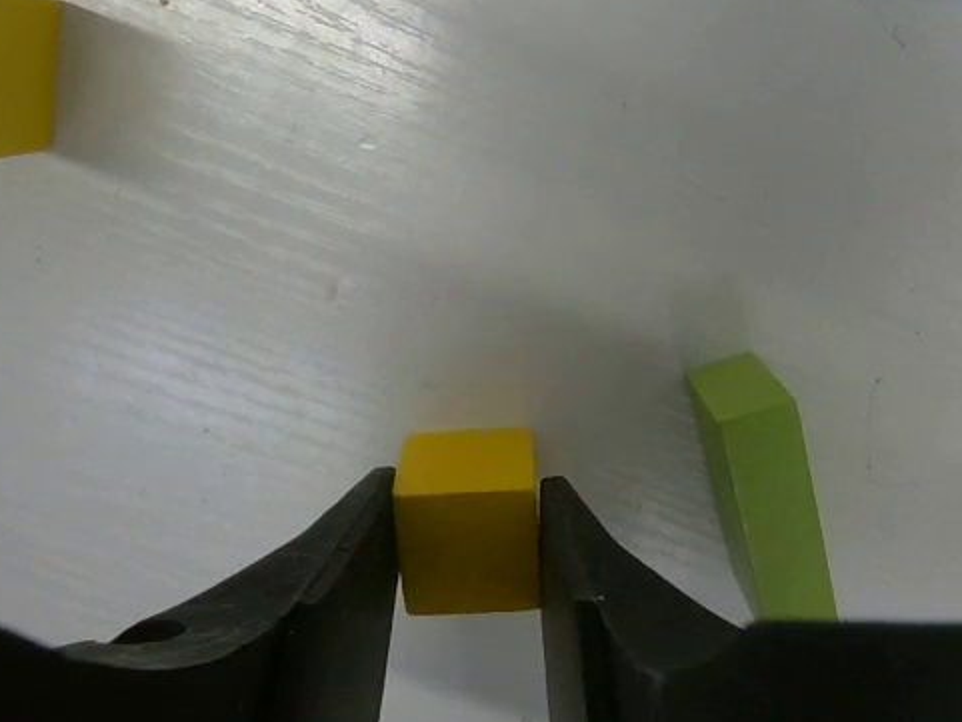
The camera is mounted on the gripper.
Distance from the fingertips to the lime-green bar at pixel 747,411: five centimetres.
